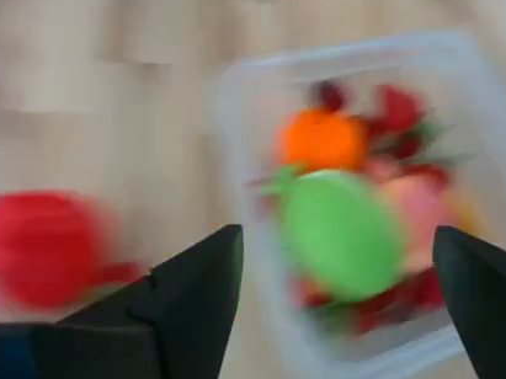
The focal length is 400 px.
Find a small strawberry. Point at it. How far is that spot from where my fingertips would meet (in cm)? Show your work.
Where the fingertips would meet: pixel (340, 242), depth ≈ 11.0 cm
Small strawberry: pixel (403, 115), depth ≈ 26.4 cm
Ahead = object depth - fingertip depth = 26.4 - 11.0 = 15.4 cm
Right of the fingertips ≈ 5.6 cm
Down from the fingertips ≈ -5.7 cm
Distance = √(ahead² + right² + down²) = √(15.4² + 5.6² + (-5.7)²) = 17.3 cm
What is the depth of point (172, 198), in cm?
24.2
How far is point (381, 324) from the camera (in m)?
0.226
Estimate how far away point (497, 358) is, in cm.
7.8
